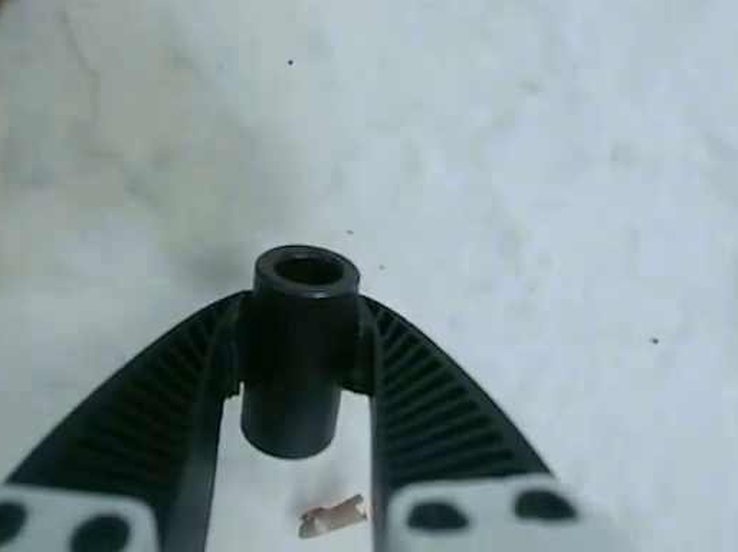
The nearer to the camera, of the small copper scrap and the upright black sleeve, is the upright black sleeve.
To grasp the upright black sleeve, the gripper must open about 2 cm.
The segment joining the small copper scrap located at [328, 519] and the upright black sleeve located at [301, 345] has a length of 7 cm.
